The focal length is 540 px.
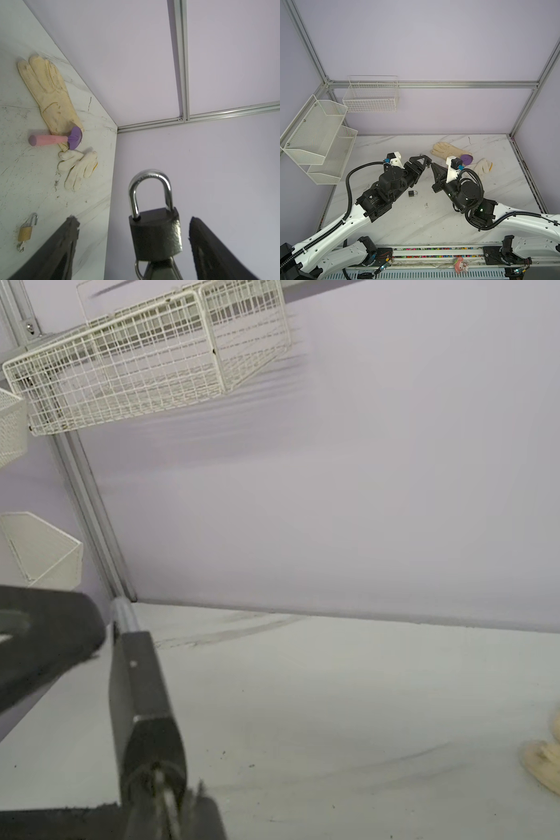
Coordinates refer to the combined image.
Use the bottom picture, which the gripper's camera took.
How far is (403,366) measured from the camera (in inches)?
21.75

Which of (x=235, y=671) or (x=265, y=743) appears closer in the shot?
(x=265, y=743)

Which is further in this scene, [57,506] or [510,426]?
[57,506]

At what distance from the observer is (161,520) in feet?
2.578

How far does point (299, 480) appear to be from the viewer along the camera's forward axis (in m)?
0.661

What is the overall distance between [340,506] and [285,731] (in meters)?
0.247

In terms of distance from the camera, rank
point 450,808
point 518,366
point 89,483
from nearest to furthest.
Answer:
point 450,808
point 518,366
point 89,483

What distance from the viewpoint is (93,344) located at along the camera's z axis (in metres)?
0.625

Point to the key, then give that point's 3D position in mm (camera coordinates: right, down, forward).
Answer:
(167, 798), at (-20, 38, 92)

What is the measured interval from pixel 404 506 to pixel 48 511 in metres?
0.492

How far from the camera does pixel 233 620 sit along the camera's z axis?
0.746m

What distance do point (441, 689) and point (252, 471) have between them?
1.010 ft

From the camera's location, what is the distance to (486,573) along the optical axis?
63.3 cm

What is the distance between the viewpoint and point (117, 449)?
2.469 feet

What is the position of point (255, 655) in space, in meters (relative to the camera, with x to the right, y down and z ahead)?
(-0.036, 0.107, 0.677)

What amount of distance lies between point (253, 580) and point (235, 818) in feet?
1.102

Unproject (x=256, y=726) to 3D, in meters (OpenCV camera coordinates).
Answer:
(-0.029, 0.159, 0.580)

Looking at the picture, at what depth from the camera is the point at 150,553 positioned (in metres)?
0.832
